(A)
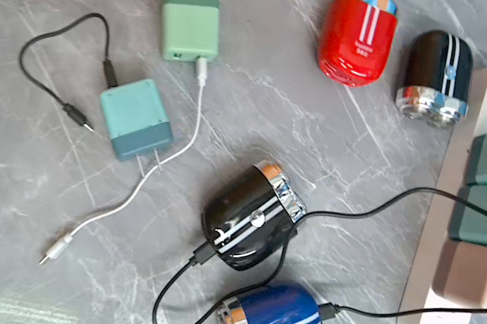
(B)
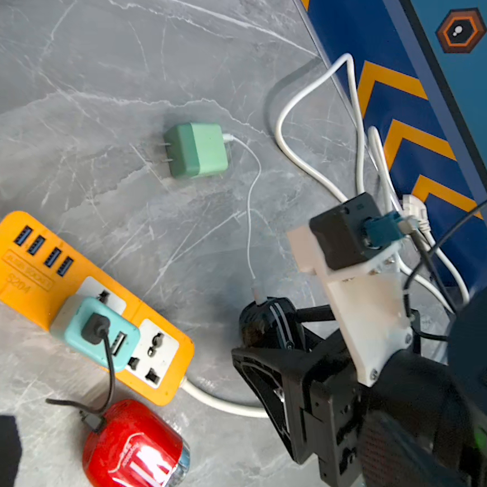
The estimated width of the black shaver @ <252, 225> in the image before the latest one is 2.6 in.
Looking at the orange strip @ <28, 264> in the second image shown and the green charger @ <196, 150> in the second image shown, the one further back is the green charger.
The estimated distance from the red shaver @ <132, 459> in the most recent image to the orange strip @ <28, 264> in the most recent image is 5.4 in.
